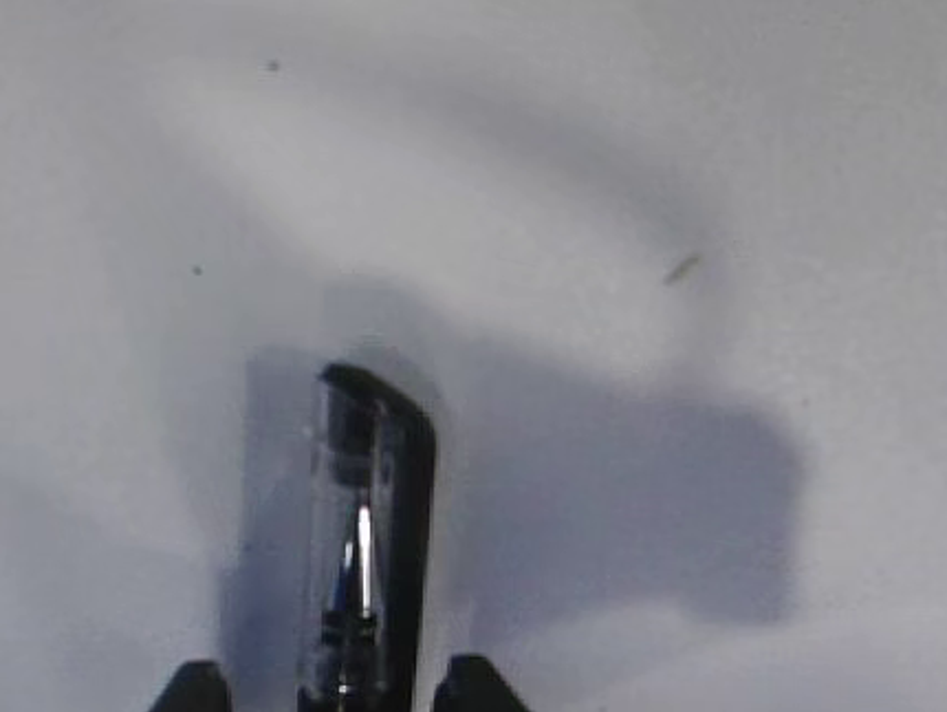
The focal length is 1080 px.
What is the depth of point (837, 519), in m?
0.117
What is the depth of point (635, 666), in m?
0.124
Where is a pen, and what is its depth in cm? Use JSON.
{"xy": [375, 444], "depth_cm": 11.1}
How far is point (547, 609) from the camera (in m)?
0.122
